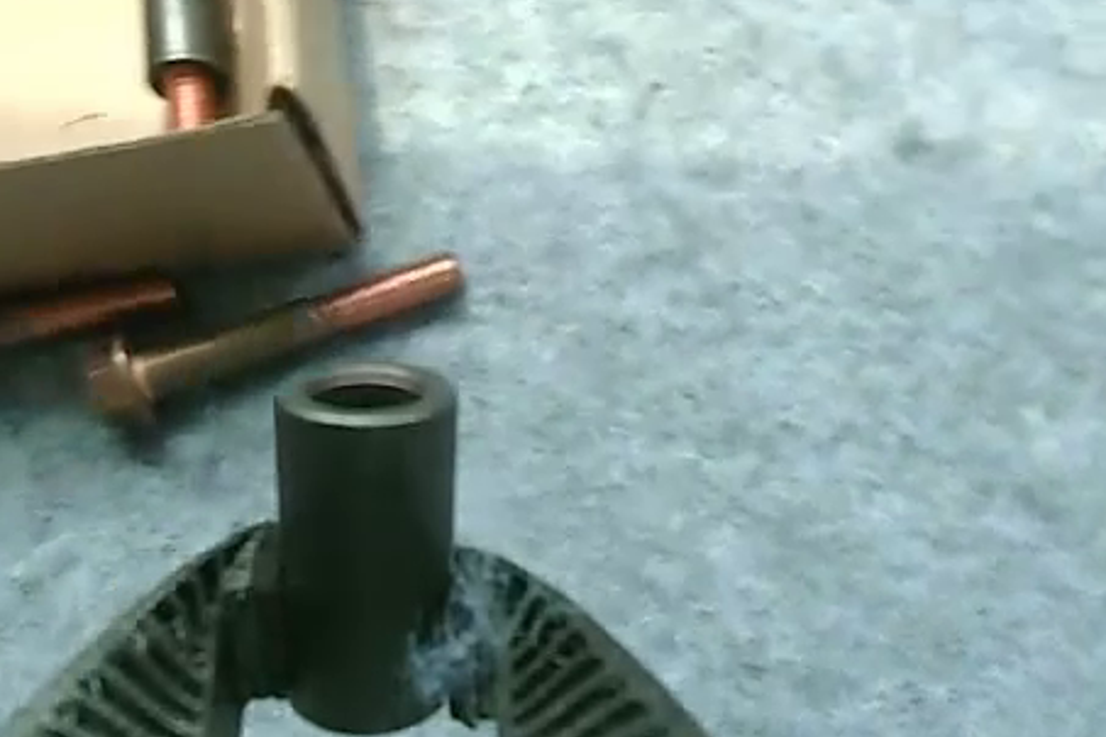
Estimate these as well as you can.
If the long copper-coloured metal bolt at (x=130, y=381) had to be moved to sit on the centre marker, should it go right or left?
right
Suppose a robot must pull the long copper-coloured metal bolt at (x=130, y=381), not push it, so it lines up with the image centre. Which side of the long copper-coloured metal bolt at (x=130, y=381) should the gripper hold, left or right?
right
